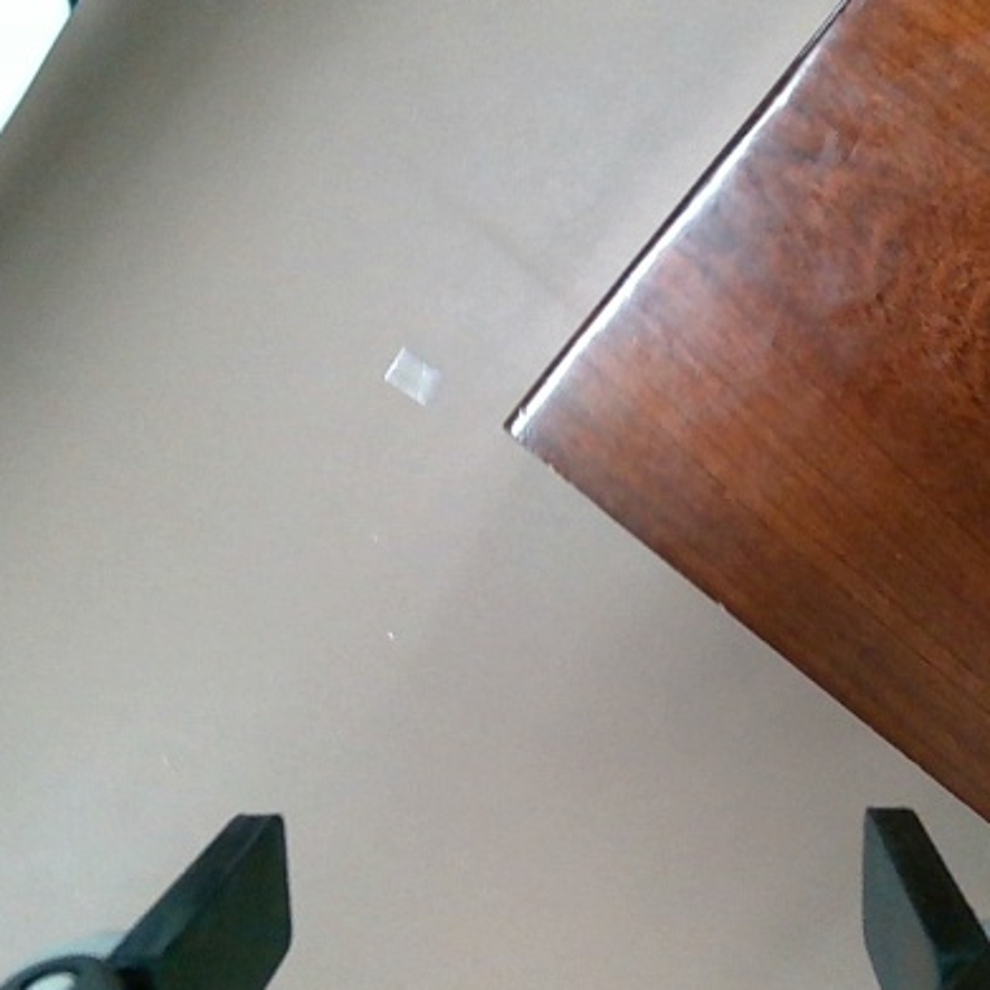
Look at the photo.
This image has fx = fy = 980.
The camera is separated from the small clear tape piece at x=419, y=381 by 0.59m.
